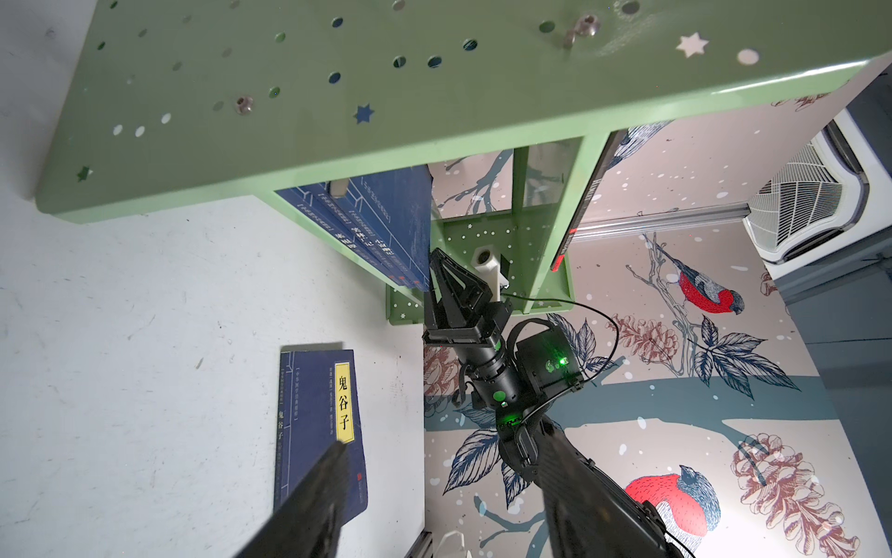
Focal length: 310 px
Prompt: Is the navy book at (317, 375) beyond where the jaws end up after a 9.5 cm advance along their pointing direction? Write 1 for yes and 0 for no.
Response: 1

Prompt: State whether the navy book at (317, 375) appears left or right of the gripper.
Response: left

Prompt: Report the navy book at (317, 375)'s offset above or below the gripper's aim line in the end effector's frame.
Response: down: 17.4 cm

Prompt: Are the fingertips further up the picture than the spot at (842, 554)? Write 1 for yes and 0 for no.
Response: 1

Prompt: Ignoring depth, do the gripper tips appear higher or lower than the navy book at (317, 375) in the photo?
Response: lower

